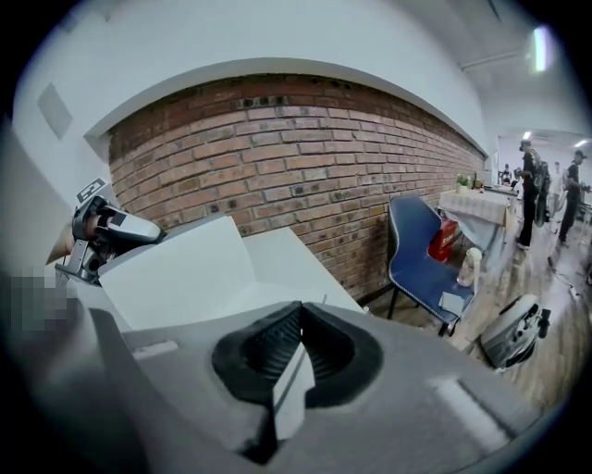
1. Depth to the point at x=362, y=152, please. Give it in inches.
About 25.6in.
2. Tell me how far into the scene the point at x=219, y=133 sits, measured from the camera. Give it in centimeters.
About 45.5cm.
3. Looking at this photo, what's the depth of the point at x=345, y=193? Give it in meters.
About 0.687m.
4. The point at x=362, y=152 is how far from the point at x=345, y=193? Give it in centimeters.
About 24.7cm.
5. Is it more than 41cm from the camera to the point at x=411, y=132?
Yes.
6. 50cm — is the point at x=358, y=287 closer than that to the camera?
No.
